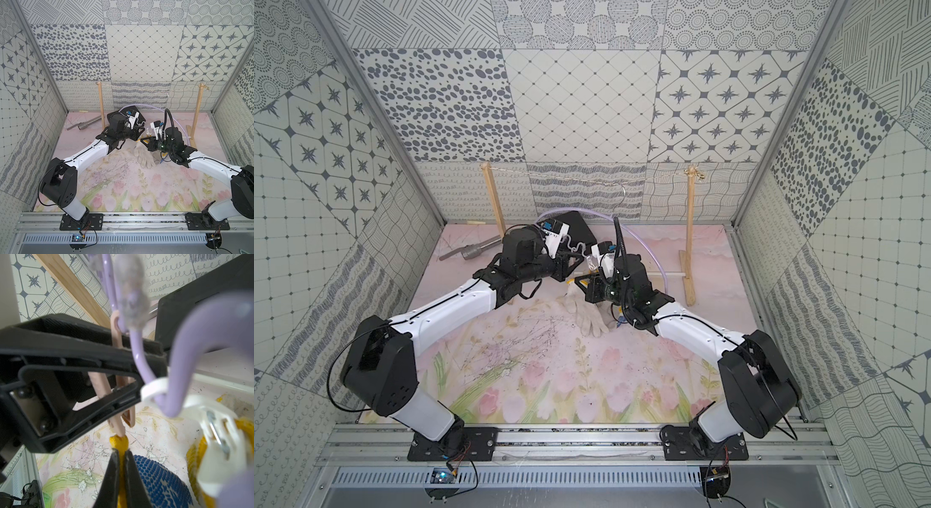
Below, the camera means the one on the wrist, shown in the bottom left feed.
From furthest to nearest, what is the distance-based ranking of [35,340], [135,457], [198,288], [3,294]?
1. [198,288]
2. [135,457]
3. [3,294]
4. [35,340]

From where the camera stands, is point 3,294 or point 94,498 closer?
point 3,294

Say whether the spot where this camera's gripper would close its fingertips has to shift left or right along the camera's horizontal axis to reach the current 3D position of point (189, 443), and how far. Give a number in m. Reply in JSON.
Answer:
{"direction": "right", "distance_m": 0.114}

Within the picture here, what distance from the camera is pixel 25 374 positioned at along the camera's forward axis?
0.060 m

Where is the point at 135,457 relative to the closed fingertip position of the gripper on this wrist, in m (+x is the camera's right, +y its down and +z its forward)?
(0.013, 0.020, 0.044)

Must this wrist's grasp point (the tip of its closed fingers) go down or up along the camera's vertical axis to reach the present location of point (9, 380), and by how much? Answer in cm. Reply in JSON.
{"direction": "up", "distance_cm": 4.9}

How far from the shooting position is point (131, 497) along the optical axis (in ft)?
0.201

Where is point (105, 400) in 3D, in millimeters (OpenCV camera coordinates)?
(-12, 10, 80)

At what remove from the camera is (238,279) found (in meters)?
0.274

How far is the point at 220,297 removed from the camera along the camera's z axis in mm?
279

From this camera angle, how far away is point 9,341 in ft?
0.187

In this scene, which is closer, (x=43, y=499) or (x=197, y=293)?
(x=197, y=293)

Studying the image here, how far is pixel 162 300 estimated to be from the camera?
0.387 meters

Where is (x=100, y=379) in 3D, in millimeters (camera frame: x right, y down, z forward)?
(-15, -1, 78)

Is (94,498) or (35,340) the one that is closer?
(35,340)

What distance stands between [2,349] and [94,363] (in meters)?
0.037

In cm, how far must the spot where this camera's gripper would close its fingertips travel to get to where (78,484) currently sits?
34.6

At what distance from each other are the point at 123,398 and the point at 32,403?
4.7cm

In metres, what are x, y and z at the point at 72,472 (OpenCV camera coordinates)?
(-0.150, 0.233, 0.386)

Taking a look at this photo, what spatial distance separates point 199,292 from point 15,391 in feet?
1.245

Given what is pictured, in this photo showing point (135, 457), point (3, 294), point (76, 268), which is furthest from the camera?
point (76, 268)

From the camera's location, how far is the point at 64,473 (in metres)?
0.401

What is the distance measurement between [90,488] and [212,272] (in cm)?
53.5

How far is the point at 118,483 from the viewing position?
2.72 inches

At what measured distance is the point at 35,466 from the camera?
0.500m
